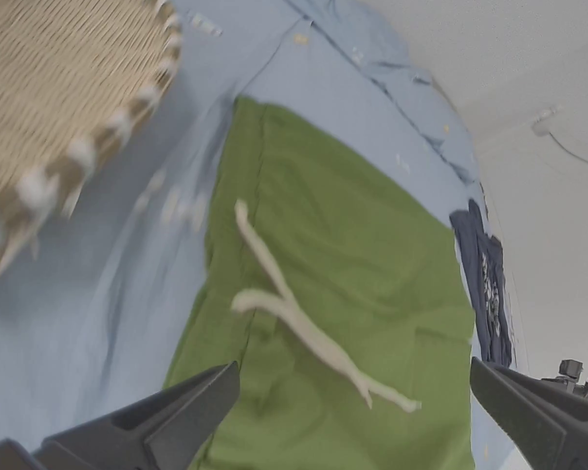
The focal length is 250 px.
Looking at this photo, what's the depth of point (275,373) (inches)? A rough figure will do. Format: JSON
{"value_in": 6}
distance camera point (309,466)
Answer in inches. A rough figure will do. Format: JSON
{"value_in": 5}
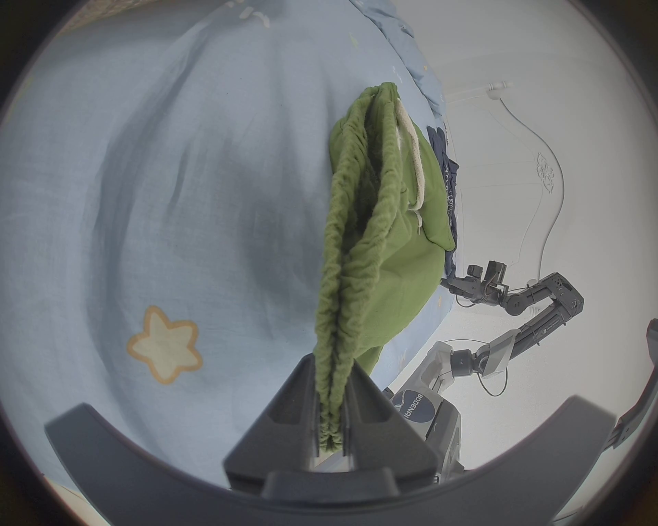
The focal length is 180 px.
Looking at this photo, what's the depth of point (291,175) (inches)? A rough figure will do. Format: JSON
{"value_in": 4}
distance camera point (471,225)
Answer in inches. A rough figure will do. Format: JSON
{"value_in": 30}
